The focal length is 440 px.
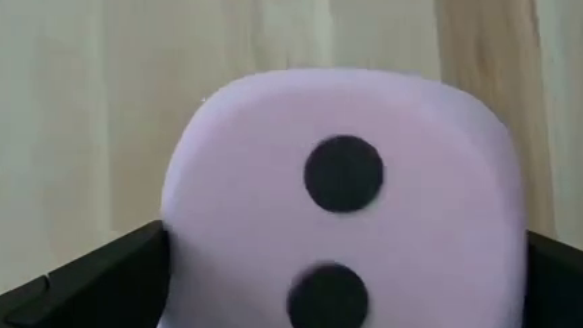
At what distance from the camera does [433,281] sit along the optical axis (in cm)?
7.7

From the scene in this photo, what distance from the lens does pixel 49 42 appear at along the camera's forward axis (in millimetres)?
113

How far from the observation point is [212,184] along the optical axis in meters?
0.08

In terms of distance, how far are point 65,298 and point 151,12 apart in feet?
0.25

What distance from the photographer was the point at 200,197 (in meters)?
0.08

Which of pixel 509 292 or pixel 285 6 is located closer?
pixel 509 292

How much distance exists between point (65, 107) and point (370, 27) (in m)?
0.09

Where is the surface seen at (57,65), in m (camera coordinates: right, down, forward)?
(-0.060, -0.025, 0.113)

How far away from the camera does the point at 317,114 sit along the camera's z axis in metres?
0.08

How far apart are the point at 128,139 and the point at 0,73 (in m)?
0.04

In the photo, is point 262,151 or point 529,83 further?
point 529,83

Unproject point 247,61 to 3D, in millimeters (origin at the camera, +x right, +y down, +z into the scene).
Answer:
(-12, -28, 120)

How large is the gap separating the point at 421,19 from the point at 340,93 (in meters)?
0.06

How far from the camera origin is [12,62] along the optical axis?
0.366 feet

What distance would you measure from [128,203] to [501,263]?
9.2cm

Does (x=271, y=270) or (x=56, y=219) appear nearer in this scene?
(x=271, y=270)

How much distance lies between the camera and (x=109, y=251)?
0.278ft

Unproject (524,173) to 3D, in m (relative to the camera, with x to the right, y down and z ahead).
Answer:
(0.072, 0.003, 0.134)

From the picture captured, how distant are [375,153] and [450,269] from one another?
0.080 ft

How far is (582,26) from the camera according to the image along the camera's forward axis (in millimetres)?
133

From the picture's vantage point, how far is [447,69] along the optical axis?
128 mm
